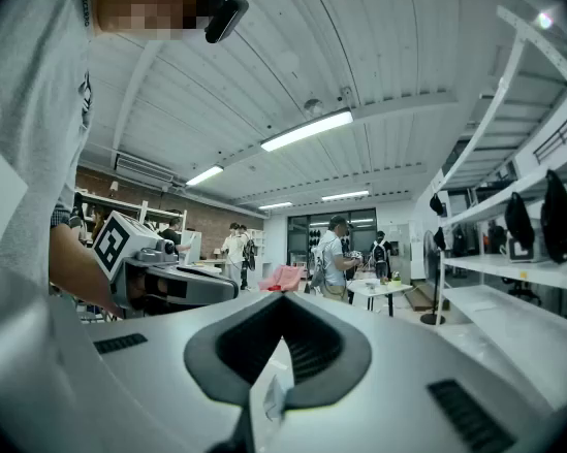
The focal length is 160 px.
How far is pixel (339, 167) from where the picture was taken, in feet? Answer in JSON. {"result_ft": 10.1}
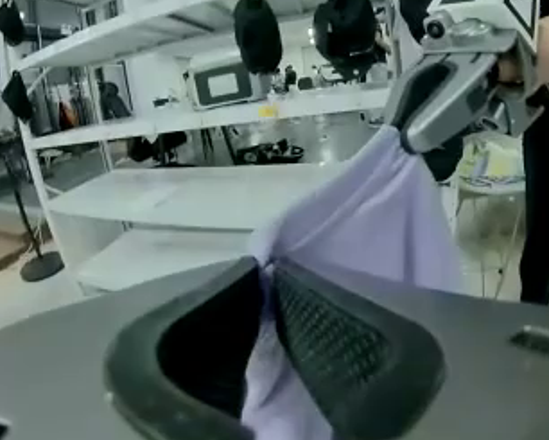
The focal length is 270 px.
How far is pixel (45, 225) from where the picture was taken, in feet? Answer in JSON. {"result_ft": 7.3}
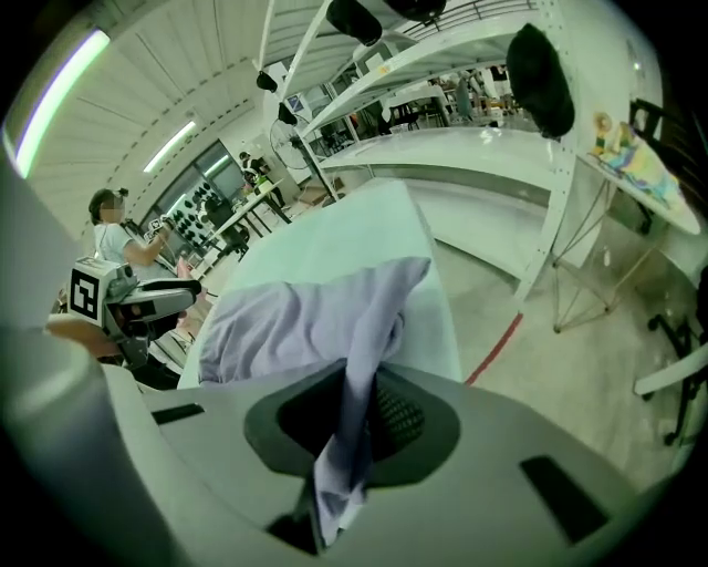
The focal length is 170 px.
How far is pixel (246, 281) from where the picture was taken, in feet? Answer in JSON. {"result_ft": 1.4}
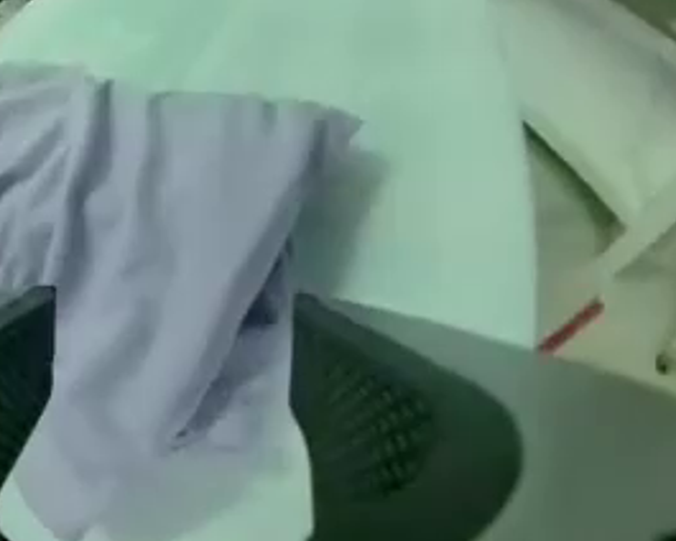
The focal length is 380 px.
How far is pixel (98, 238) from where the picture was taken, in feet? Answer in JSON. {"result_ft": 0.6}
